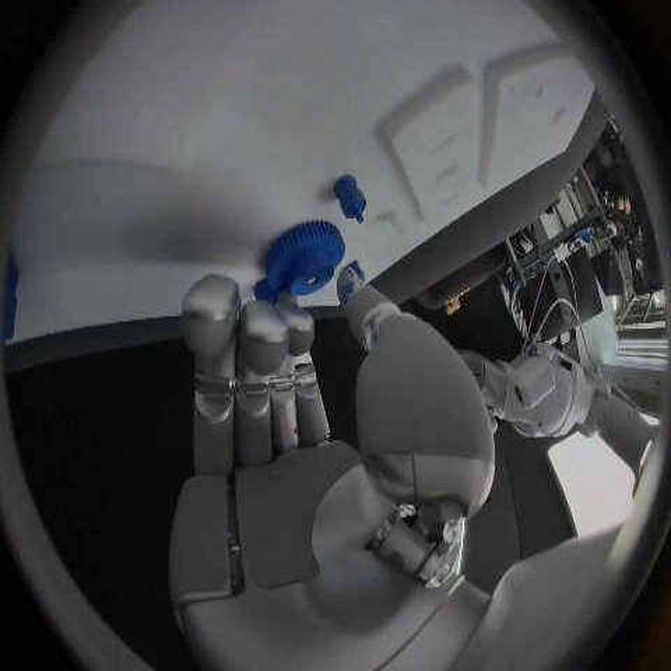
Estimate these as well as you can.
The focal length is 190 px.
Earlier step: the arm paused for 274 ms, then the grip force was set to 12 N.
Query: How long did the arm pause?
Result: The arm paused for 274 ms.
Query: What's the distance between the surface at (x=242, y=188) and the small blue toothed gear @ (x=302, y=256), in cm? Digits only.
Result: 5.5
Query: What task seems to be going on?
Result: Picking up or handling blue plastic parts
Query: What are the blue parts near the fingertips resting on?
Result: A white surface
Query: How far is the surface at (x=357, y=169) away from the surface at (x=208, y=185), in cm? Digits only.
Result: 7.3
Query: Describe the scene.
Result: A grey robotic hand with several fingers reaches toward blue plastic parts on a white surface, one of them a toothed gear. Another robot arm and a cluttered area with cables and equipment are visible on the right. The view is round, with dark edges, as if through a fisheye lens.
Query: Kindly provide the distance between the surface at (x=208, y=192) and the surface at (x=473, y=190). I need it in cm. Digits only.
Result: 20.6
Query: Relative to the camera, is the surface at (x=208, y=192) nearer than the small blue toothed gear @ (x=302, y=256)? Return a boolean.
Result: True
